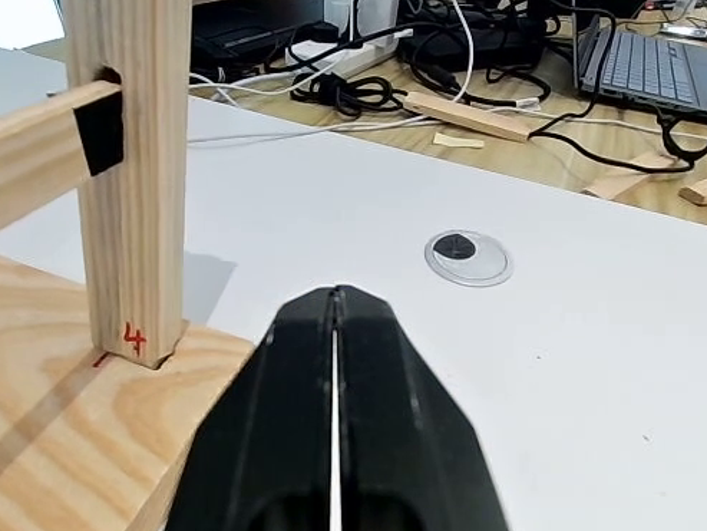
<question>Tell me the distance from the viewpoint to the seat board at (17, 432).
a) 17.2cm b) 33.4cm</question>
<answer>a)</answer>
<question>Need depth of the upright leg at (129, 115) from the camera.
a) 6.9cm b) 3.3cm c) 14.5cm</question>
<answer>c)</answer>
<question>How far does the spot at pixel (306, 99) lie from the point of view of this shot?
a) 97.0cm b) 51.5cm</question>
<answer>b)</answer>
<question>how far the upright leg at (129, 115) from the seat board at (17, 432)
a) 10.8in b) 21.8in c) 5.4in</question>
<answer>c)</answer>
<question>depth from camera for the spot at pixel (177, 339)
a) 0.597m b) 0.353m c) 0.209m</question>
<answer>c)</answer>
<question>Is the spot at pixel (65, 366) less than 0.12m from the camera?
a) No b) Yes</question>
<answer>a)</answer>
